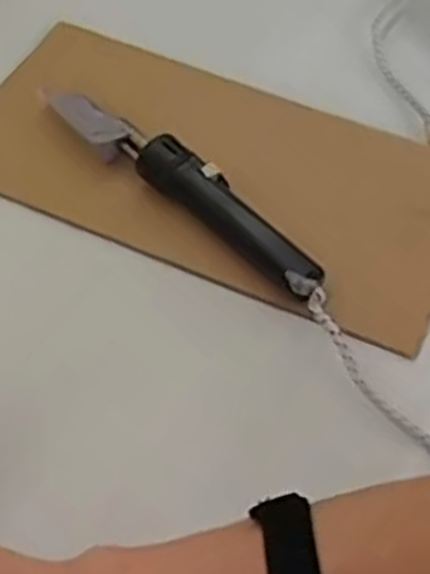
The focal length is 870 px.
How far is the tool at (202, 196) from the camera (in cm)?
64.6
